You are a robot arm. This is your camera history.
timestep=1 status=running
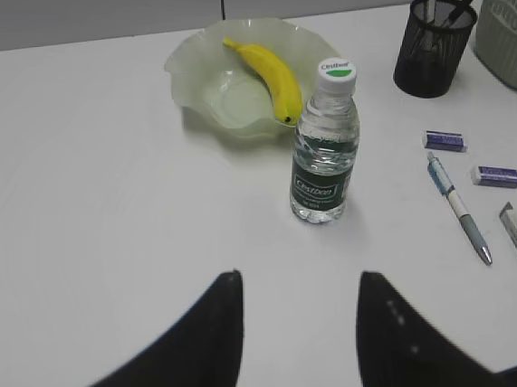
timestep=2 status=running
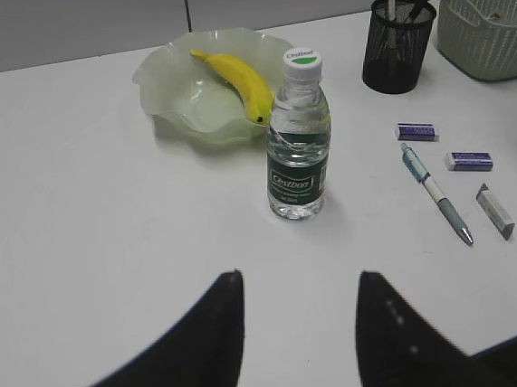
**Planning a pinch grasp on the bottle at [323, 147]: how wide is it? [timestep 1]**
The width of the bottle at [323, 147] is 0.056m.

